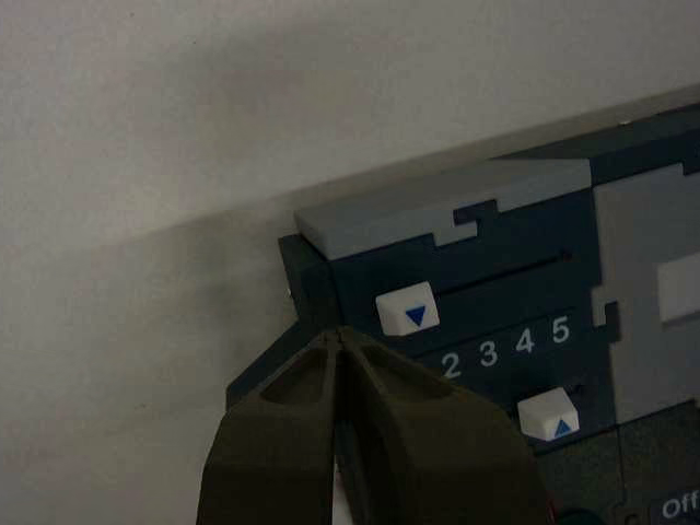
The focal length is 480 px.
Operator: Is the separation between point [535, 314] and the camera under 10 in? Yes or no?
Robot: yes
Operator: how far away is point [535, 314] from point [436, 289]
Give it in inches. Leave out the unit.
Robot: 1.6
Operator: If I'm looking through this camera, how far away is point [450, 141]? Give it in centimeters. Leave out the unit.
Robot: 25.0
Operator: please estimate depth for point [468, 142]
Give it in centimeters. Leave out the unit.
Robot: 25.3
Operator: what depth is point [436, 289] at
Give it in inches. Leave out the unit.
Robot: 6.6
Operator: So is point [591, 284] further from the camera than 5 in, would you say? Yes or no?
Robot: yes
